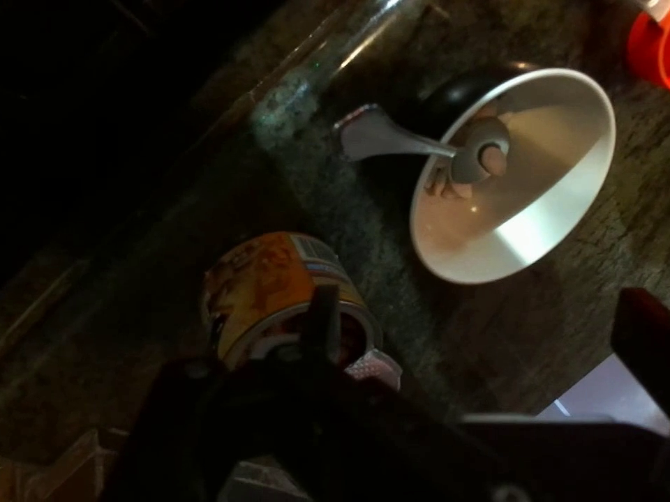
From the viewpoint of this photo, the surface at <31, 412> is 0.300 m away.
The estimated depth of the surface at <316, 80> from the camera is 0.248 m.
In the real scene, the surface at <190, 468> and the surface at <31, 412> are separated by 0.266 m, point to point.
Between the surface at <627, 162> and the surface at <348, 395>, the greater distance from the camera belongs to the surface at <627, 162>.
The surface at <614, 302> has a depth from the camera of 0.480 m.
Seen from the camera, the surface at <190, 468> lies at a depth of 0.084 m.
